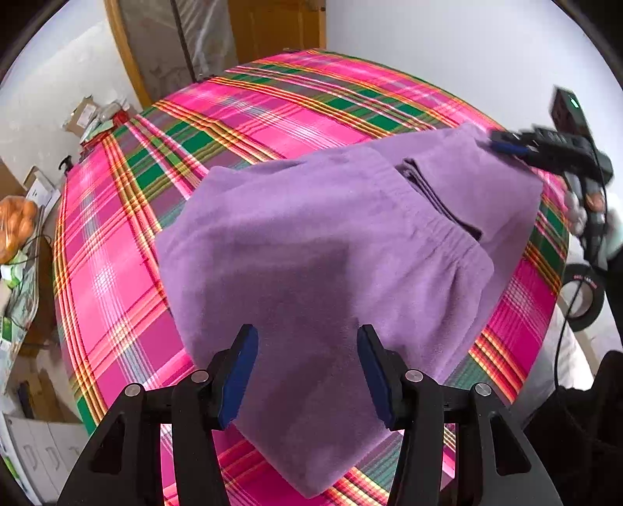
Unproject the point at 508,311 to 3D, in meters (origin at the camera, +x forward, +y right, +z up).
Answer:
(0.152, 0.169, -0.038)

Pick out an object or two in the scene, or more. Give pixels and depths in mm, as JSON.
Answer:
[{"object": "purple garment", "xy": [331, 253], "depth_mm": 151}]

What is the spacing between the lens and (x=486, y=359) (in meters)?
0.137

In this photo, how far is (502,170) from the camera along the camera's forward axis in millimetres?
208

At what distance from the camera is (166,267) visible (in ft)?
0.522

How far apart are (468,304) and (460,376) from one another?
0.173 ft

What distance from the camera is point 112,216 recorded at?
0.694 feet

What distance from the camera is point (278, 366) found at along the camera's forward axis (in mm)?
129

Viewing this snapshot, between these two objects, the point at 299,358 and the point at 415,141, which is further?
the point at 415,141

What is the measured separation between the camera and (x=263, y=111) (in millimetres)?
284

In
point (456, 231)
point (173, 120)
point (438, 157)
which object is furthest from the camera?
point (173, 120)

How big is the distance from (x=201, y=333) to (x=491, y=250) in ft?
0.778

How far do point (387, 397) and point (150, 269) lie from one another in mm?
204

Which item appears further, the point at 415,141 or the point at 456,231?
the point at 415,141

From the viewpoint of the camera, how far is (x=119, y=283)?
0.569 feet

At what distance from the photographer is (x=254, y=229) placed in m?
0.158

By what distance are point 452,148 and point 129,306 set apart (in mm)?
359

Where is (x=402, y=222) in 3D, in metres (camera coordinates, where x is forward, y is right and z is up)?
(0.161, 0.066, 0.032)
